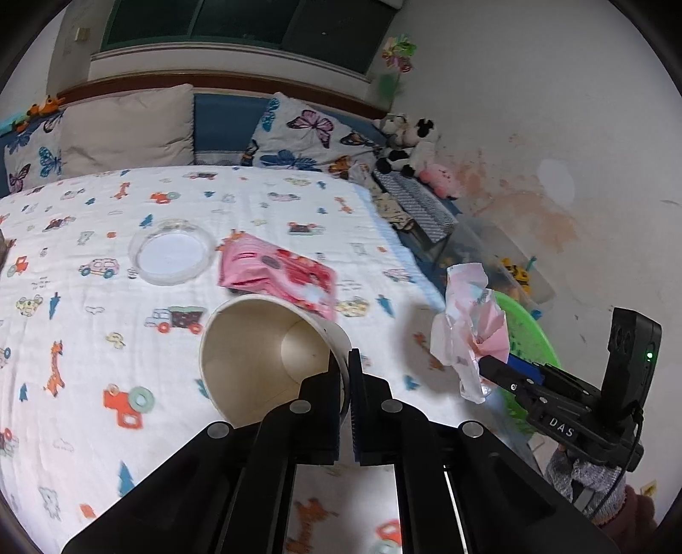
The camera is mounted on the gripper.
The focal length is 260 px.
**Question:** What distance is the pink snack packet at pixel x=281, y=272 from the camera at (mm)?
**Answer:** Close to 220 millimetres.

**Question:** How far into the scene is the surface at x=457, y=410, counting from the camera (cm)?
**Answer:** Depth: 23.0 centimetres.

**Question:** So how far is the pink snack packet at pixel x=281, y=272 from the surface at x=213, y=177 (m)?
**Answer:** I get 0.278 metres.

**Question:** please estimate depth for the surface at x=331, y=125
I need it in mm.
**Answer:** Estimated at 1002 millimetres.

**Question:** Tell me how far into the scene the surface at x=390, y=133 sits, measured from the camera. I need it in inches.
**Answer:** It's roughly 46.9 inches from the lens.

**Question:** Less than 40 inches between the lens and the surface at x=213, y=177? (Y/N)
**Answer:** Y.

